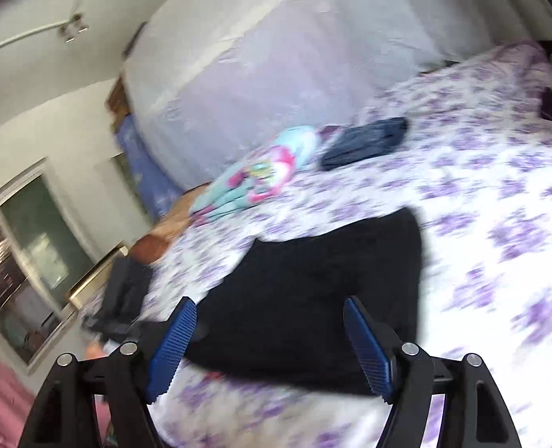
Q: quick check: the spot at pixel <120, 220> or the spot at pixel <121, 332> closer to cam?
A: the spot at pixel <121, 332>
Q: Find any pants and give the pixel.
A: <328, 283>
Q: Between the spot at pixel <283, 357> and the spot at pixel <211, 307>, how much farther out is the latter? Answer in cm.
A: 13.7 cm
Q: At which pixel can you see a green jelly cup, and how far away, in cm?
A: no green jelly cup in this image
